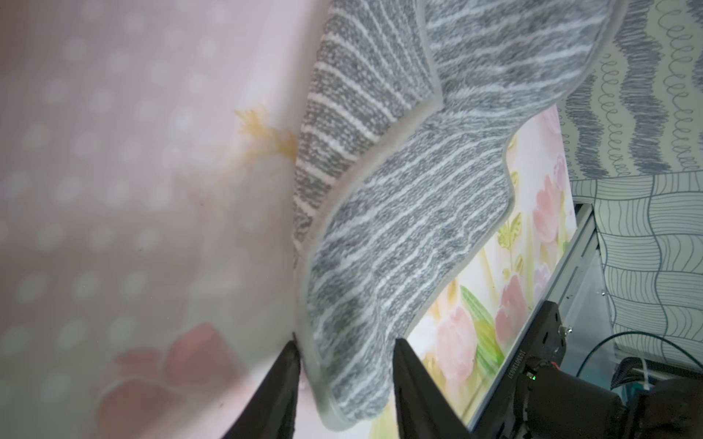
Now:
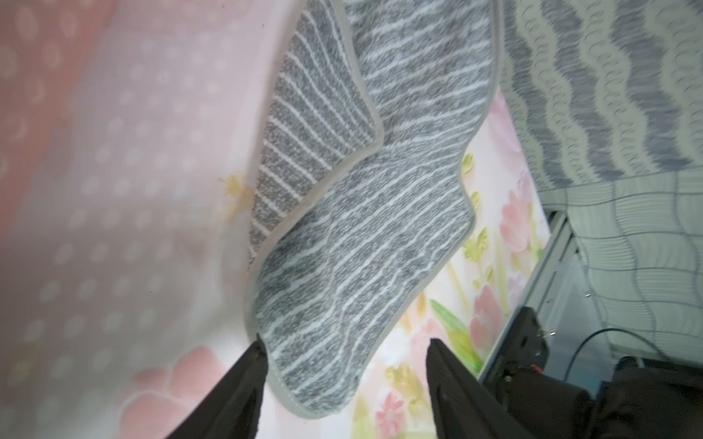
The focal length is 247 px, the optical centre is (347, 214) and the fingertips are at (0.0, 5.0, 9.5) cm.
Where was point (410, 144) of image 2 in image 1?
[466, 118]
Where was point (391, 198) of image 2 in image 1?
[432, 166]
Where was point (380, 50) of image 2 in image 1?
out of view
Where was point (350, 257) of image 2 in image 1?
[384, 231]
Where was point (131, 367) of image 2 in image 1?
[113, 348]
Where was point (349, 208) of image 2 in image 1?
[387, 173]
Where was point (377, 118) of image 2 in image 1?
[435, 75]
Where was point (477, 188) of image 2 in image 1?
[516, 168]
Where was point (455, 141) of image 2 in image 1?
[518, 115]
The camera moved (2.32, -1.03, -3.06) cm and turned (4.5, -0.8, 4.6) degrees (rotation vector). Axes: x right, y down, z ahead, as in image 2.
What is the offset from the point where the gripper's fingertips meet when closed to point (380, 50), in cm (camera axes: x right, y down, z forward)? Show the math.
Match in image 1: out of view, so can't triangulate
Estimated depth ≈ 17.8 cm
Right of the camera ≈ 2.3 cm
Down from the camera ≈ -11.1 cm
From the fingertips = (right, down, depth) − fingertips = (2.3, -11.1, 17.8) − (0.0, 5.0, 9.5) = (2.3, -16.1, 8.3) cm
Would the fingertips close on that exact spot? no
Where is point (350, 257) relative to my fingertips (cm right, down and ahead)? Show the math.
Match in image 1: (384, 231)
Lens distortion: small
Corrected for the turn = (384, 231) rotated by (-4.5, 0.8, -4.6) degrees = (390, 247)
Disparity in x = 390 − 350 = 40 px
Pixels from centre = 390 − 347 = 43 px
Depth = (focal length × move right − pixels from centre × move ahead) / disparity = (247 × 2.32 − 43 × (-3.06)) / 40 = (573.04 − (-131.58)) / 40 = 704.62 / 40 = 17.6 cm
Right of the camera ≈ 0.2 cm
Down from the camera ≈ 2.9 cm
From the fingertips = (right, down, depth) − fingertips = (0.2, 2.9, 17.6) − (0.0, 5.0, 9.5) = (0.2, -2.1, 8.1) cm
Would the fingertips close on that exact spot? no
